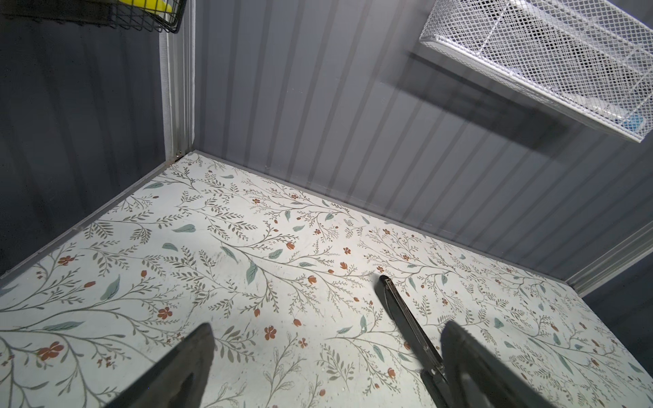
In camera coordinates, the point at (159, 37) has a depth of 42.0 cm.
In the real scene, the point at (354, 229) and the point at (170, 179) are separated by 38.9 cm, point to point.
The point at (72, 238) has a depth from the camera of 30.3 cm.
